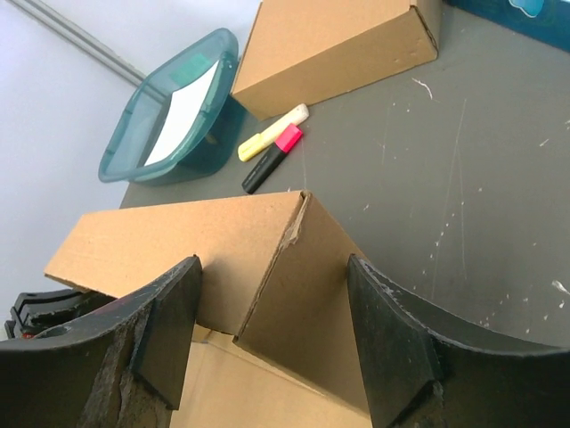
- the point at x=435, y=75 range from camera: 0.340m
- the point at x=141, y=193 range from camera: 0.723m
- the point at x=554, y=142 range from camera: 0.246m
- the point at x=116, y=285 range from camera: 0.194m
